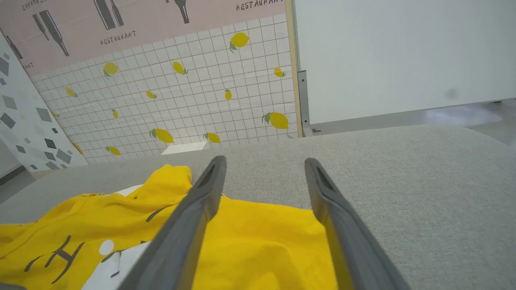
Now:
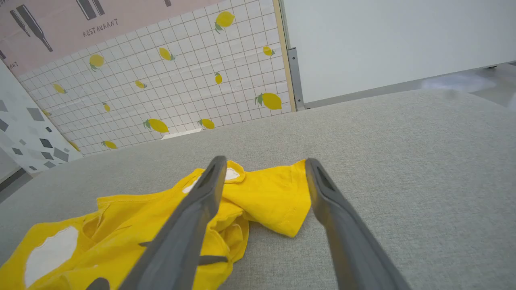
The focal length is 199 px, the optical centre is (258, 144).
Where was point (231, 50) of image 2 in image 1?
[243, 69]
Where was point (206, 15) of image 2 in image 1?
[222, 34]
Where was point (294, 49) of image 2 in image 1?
[304, 72]
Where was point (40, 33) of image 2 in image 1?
[59, 38]
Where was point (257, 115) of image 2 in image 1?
[263, 133]
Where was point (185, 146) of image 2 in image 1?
[192, 165]
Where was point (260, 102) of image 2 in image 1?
[267, 120]
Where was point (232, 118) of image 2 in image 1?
[238, 134]
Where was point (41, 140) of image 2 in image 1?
[46, 140]
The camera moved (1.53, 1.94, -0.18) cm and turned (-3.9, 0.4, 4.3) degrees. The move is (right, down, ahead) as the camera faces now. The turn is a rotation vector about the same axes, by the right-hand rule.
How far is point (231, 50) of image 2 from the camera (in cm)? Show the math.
In image 1: (243, 69)
Lens distortion: small
With the camera's turn undone = (243, 69) rotated by (3.9, -0.4, -4.3) degrees = (235, 55)
Parallax in y = 55 - 50 = 5 px, too small to triangulate
Estimated depth ≈ 78.5 cm
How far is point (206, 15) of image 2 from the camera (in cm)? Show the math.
In image 1: (222, 34)
Lens distortion: small
With the camera's turn undone = (222, 34) rotated by (3.9, -0.4, -4.3) degrees = (210, 19)
Parallax in x = 210 - 206 = 4 px, too small to triangulate
Estimated depth ≈ 72.3 cm
